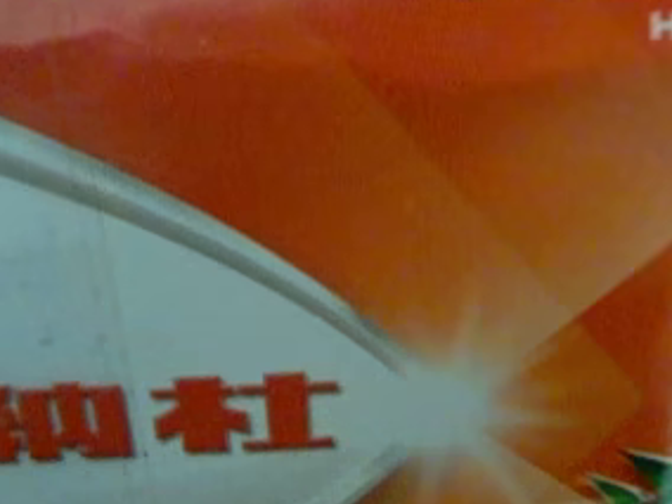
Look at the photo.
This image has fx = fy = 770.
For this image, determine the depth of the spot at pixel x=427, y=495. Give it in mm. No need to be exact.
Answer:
The spot at pixel x=427, y=495 sits about 59 mm away.
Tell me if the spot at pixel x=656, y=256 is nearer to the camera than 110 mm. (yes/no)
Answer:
yes
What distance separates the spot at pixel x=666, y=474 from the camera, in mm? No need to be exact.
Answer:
It's about 60 mm away.
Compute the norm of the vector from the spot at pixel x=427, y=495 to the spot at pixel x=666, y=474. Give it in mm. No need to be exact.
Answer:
approx 19 mm
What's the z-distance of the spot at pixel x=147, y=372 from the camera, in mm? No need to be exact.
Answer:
It's roughly 55 mm from the lens.
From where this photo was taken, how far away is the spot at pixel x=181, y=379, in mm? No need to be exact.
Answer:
The camera is 55 mm from the spot at pixel x=181, y=379.
